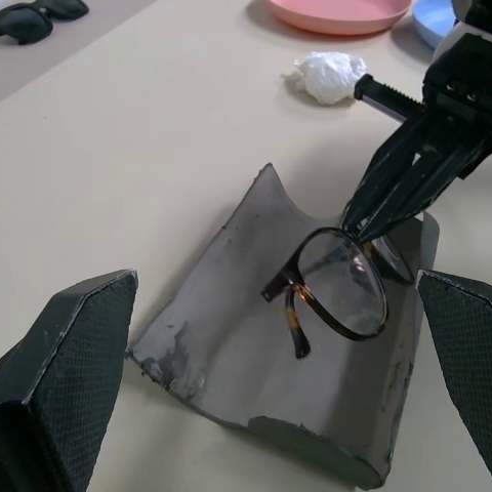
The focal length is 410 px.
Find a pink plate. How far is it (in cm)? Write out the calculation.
Pixel: (332, 23)
Edge pixels: (278, 17), (402, 17)
Size in the image = 402 − 278 = 124 px
Physical size ≈ 14.7 cm
Depth = focal length × physical size / size in the image = 410 × 14.7 / 124 = 48.6 cm
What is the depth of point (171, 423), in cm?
18.5
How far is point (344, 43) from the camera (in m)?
0.458
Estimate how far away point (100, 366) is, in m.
0.078
